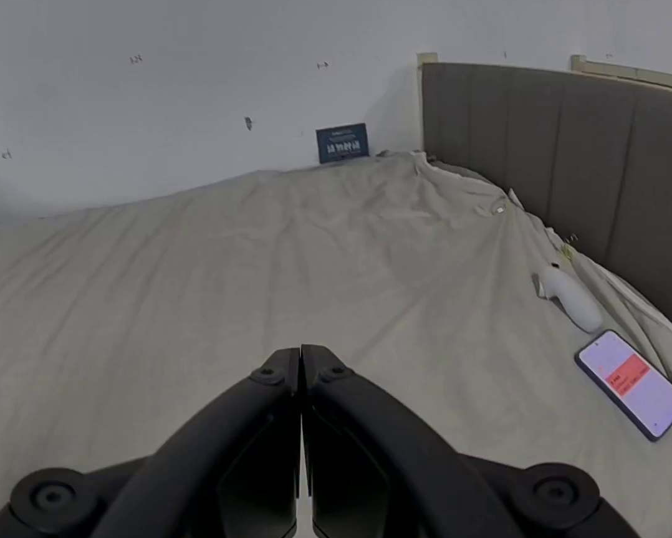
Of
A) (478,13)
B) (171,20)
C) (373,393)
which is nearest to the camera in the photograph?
(373,393)

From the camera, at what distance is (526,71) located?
54.5 centimetres

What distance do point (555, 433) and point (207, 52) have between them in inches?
47.79

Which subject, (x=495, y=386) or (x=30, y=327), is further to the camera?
(x=30, y=327)

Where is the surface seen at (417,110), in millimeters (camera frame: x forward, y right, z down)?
(1151, 299, -550)

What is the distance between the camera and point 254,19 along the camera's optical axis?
2.892ft

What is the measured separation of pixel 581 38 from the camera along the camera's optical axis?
1.100m

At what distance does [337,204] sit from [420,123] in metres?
0.578

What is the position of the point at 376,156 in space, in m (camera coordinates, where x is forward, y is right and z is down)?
(1.149, 0.142, -0.374)

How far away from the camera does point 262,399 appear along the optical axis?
81 millimetres

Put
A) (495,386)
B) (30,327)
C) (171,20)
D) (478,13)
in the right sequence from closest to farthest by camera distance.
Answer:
(495,386) < (30,327) < (171,20) < (478,13)

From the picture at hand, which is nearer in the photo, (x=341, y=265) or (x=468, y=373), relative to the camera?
(x=468, y=373)

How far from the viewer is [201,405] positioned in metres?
0.402

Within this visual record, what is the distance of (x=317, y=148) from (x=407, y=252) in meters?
0.679

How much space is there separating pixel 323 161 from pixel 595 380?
1.041 metres

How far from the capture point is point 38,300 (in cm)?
56.4

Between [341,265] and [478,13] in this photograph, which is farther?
[478,13]

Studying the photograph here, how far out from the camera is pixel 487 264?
55.8 centimetres

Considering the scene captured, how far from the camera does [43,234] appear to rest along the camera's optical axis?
2.813 feet

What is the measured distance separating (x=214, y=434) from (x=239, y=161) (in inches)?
45.78

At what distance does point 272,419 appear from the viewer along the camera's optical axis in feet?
0.261

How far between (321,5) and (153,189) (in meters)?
0.849

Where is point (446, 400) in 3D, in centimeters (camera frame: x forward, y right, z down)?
(38.5, 12.5, 15.4)
